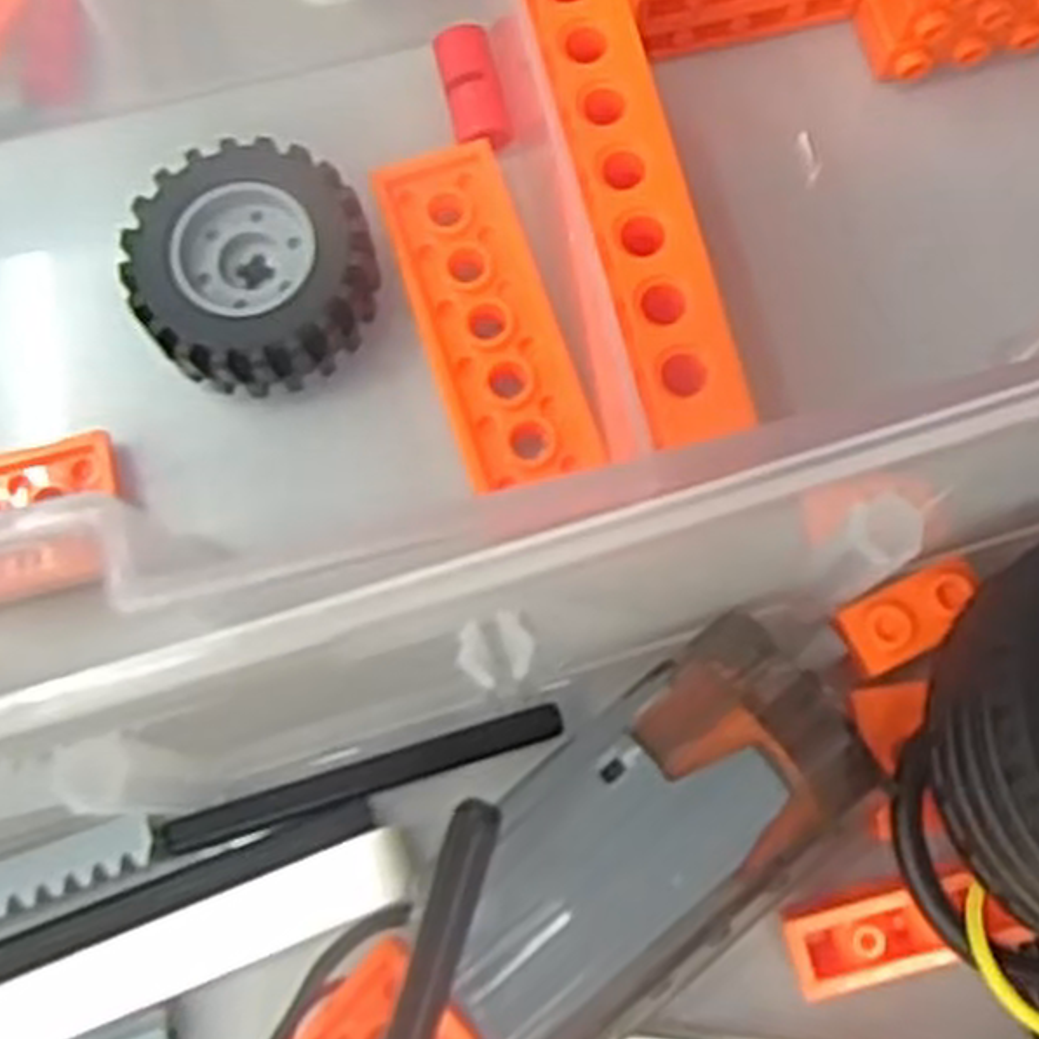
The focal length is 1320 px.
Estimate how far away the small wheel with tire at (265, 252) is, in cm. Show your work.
Opposite edges: (118, 266), (379, 266)
True span ~ 3.3 cm
Span in pixels = 379 - 118 = 261 px
Depth = focal length * true span / span in pixels = 1320 * 3.3 / 261 = 16.7 cm
